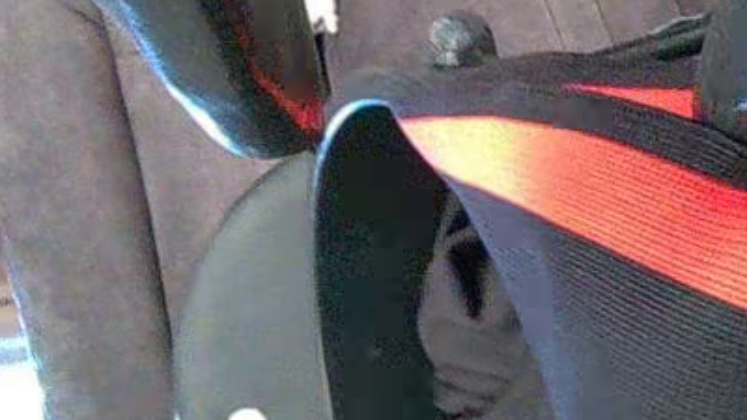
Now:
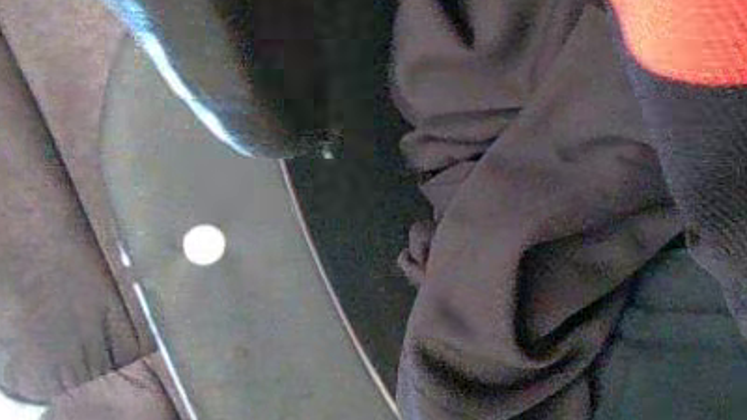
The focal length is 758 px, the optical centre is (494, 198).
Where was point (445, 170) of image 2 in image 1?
[458, 418]
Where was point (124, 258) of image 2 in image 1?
out of view
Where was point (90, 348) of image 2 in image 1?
out of view
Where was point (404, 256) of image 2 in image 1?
out of view
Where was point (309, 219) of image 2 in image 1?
out of view
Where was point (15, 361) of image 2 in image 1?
out of view
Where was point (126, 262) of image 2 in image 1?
out of view
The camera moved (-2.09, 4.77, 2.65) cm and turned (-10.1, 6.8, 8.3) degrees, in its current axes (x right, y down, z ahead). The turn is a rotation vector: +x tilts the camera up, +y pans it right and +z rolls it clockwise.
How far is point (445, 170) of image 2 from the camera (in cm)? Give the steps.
In image 1: (458, 418)
Lens distortion: small
Corrected for the turn = (458, 418) rotated by (10.1, -6.8, -8.3) degrees = (392, 290)
Shift in y = 290 - 170 = 120 px
Pixels from centre = 290 - 198 = 92 px
Depth = (focal length * move down - pixels from centre * move ahead) / shift = (758 * 4.77 - 92 * 2.65) / 120 = (3615.66 - 243.8) / 120 = 3371.86 / 120 = 28.1 cm
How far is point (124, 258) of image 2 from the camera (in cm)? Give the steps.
In image 1: out of view, so can't triangulate
Estimated depth ≈ 37.0 cm
